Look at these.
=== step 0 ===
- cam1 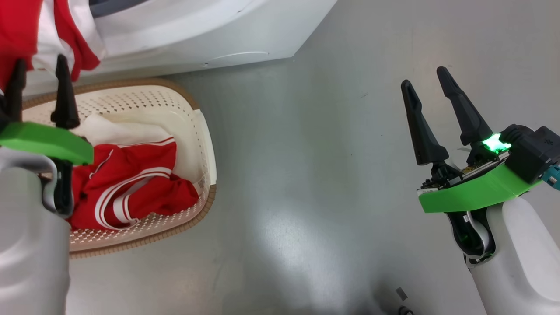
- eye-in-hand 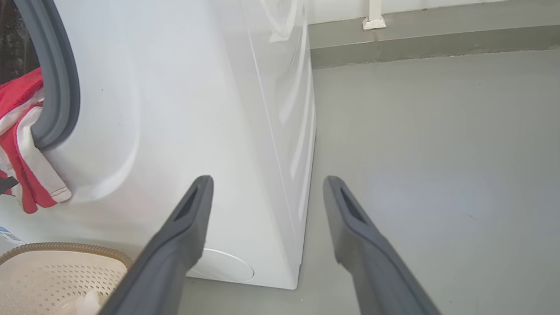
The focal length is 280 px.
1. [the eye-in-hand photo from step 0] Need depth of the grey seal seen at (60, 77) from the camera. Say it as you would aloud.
Twenty-one centimetres
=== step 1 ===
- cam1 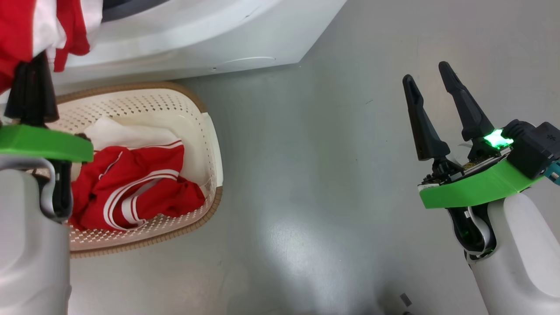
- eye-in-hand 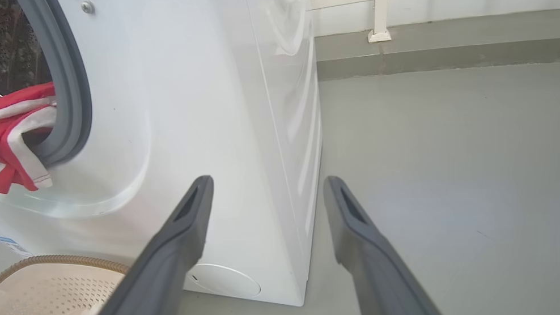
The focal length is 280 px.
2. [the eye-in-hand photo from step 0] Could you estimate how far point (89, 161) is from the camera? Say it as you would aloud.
Twenty-eight centimetres
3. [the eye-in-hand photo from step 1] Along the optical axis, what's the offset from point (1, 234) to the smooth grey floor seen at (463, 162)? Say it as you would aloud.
Thirteen centimetres
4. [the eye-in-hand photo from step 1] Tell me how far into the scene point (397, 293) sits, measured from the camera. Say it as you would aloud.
Seven centimetres
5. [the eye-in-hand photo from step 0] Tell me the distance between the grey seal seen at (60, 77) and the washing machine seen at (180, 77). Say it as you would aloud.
Twelve centimetres
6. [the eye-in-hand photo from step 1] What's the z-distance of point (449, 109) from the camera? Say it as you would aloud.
Sixty-eight centimetres
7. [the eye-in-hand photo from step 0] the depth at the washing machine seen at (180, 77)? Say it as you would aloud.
Seventeen centimetres
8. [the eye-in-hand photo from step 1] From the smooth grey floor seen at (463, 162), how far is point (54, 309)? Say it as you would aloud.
Seventy-nine centimetres
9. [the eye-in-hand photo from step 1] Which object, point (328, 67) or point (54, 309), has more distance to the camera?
Point (328, 67)
